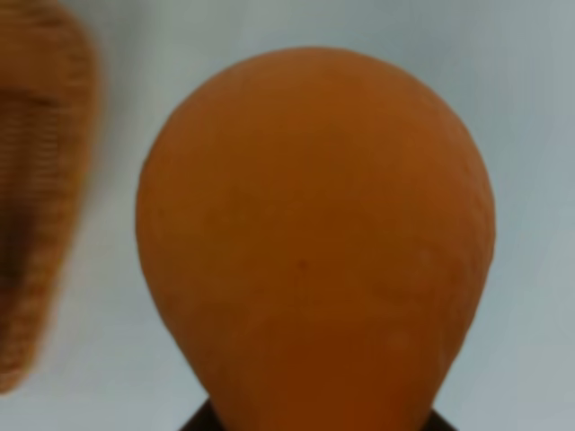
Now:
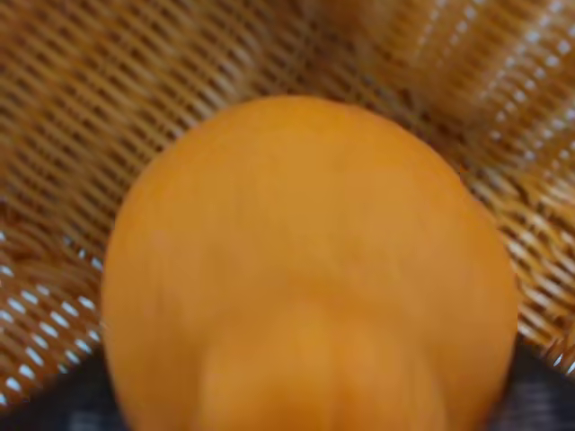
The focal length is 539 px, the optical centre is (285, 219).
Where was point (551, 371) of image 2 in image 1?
on the gripper
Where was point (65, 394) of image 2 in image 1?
on the gripper
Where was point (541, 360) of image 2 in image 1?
on the gripper
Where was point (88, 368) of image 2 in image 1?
on the gripper
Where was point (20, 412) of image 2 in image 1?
on the gripper
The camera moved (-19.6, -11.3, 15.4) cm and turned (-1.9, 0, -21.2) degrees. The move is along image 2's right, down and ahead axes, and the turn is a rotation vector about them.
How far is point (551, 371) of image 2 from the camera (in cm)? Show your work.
In image 1: it moves with the camera, so can't triangulate
Depth ≈ 10.4 cm
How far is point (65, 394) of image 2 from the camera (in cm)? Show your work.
In image 1: it moves with the camera, so can't triangulate
Depth ≈ 9.9 cm
